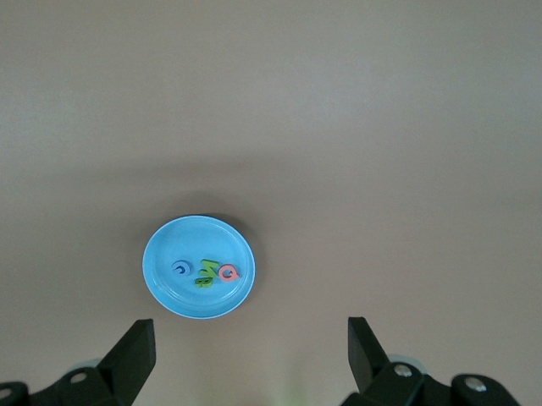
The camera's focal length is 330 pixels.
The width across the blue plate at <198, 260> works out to 19.8 cm.
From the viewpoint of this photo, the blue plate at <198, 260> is 59.8 cm away.
